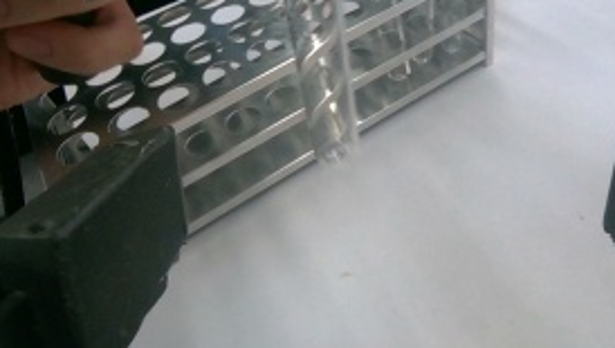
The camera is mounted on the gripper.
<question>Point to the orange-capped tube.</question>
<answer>Not in this picture.</answer>
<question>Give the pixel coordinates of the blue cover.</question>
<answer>Not in frame.</answer>
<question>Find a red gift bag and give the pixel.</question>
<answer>Not visible.</answer>
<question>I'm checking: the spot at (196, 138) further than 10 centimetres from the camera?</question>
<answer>Yes.</answer>
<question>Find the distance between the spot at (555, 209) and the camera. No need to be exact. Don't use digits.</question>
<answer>Twenty-two centimetres.</answer>
